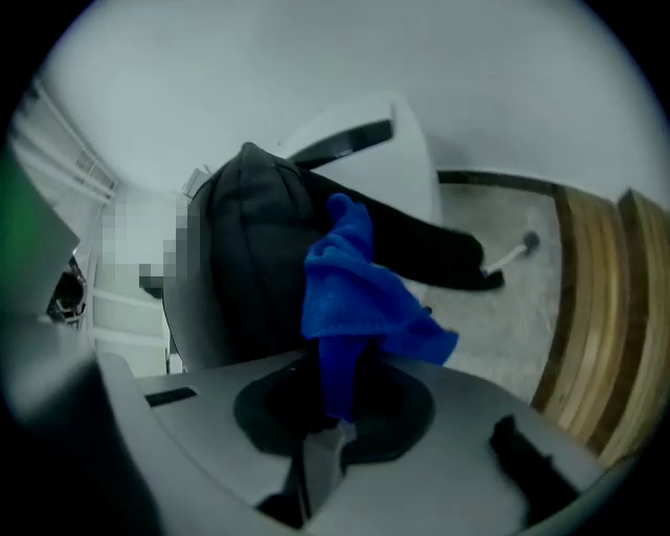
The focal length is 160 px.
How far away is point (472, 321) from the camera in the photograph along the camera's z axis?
455mm

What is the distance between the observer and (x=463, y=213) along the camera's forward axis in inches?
22.37

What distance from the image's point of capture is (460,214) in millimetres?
576

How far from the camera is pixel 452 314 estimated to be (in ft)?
1.65

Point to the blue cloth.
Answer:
(357, 294)

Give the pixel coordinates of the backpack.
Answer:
[245, 262]

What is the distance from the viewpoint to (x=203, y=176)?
1.603 ft

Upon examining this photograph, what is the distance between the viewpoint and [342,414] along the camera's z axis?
0.263 ft

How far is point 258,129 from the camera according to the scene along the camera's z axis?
0.55m

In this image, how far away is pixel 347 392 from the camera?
82 mm
